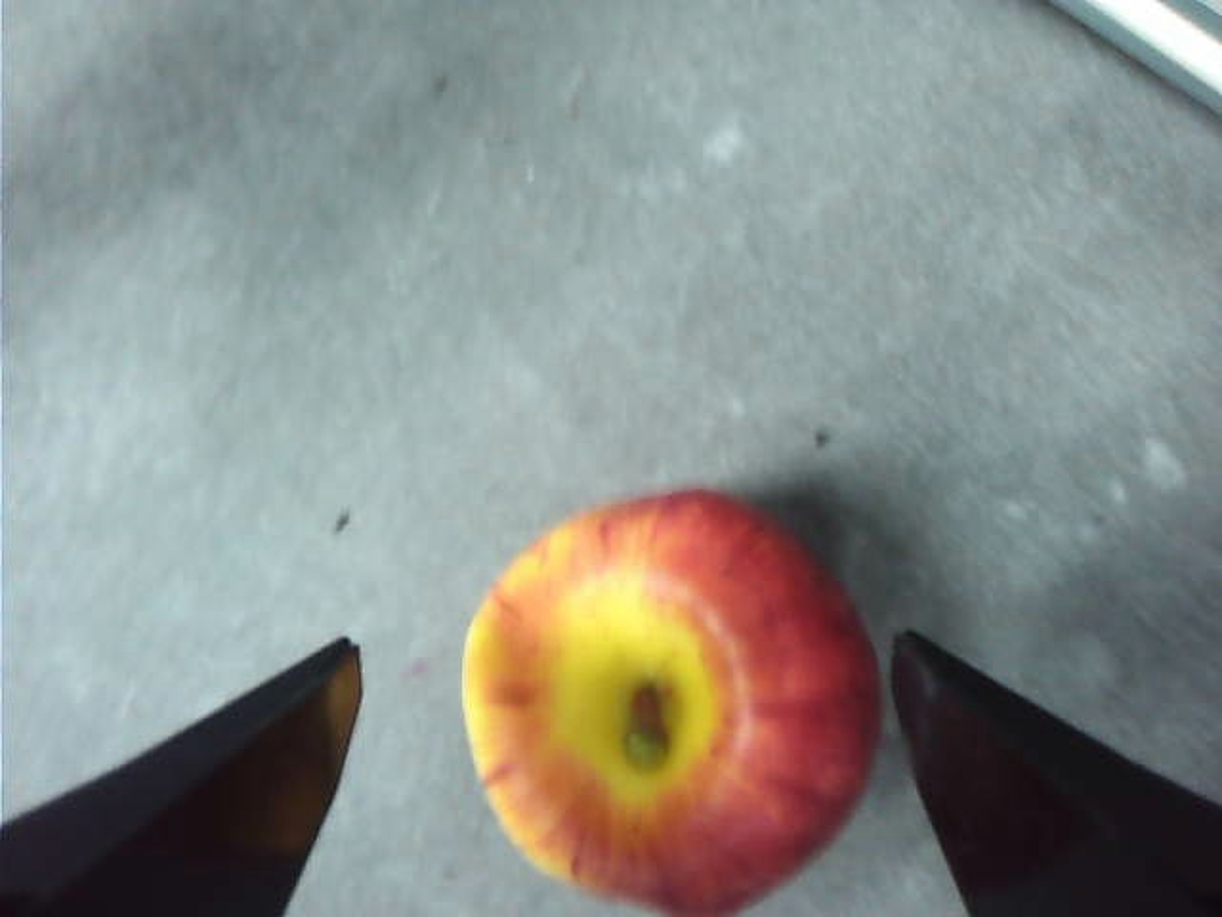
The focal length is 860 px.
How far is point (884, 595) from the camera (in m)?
0.185
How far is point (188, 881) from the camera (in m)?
0.082
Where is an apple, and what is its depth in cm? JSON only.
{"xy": [673, 673], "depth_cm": 13.2}
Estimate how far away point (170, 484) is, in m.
0.235
